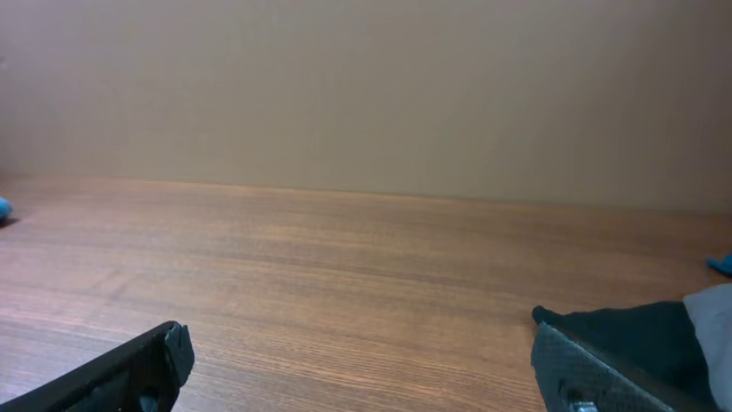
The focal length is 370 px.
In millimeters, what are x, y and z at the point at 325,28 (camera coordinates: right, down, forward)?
(-54, -259, 541)

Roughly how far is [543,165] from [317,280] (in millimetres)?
381

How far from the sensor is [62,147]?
2.460ft

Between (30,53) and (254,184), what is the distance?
1.538ft

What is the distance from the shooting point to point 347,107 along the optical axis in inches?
23.05

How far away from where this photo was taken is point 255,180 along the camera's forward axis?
26.87 inches

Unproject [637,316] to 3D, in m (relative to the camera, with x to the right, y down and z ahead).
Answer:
(0.253, 0.102, 0.337)

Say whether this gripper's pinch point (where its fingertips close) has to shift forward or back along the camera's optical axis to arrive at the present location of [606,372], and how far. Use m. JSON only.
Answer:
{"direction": "back", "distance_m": 0.026}

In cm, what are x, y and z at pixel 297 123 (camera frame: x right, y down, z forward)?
(-10.7, -13.5, 61.5)

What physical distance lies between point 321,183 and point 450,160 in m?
0.223

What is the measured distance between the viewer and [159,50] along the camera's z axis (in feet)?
2.010

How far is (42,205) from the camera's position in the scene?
64.7 centimetres

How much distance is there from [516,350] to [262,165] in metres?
0.505

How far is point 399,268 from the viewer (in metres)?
0.443

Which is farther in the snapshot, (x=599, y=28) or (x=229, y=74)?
(x=229, y=74)

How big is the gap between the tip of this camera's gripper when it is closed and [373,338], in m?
0.266

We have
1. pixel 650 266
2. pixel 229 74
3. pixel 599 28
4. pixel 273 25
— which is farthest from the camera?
pixel 229 74

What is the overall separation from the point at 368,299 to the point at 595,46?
1.428 ft

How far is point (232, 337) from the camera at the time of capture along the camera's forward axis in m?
0.352

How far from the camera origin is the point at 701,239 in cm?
47.3

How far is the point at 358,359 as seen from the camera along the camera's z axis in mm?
322

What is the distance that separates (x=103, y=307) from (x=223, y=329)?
14.8 centimetres

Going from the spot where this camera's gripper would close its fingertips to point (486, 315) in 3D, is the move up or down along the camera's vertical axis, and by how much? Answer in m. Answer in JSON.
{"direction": "down", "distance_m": 0.074}

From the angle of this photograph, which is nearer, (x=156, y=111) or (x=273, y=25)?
(x=273, y=25)

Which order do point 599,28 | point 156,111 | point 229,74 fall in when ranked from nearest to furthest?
1. point 599,28
2. point 229,74
3. point 156,111

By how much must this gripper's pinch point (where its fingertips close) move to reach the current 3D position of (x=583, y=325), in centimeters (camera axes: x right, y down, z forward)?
(20.0, 7.4, 23.7)

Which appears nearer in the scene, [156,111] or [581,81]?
[581,81]
